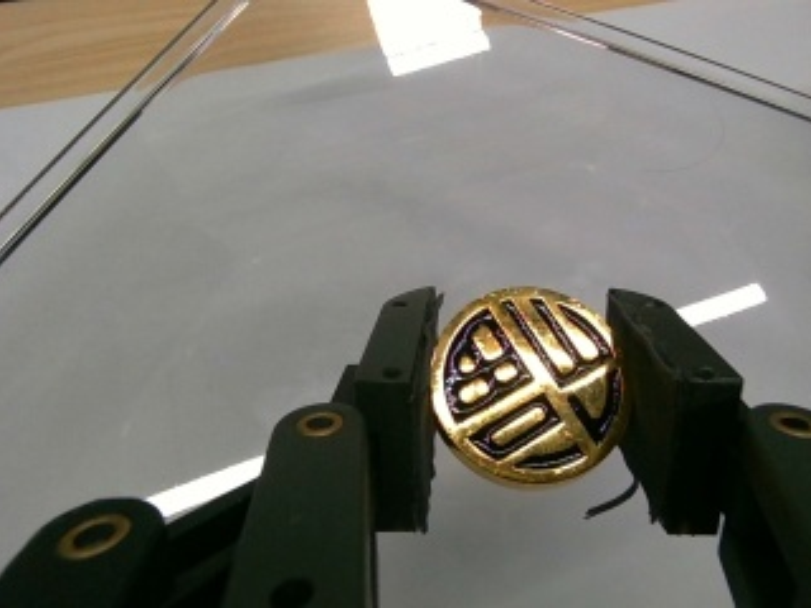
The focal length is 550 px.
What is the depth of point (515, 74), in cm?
23.0
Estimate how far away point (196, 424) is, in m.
0.15
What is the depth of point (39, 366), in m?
0.16
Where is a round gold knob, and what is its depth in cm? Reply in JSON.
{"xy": [525, 381], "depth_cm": 9.0}
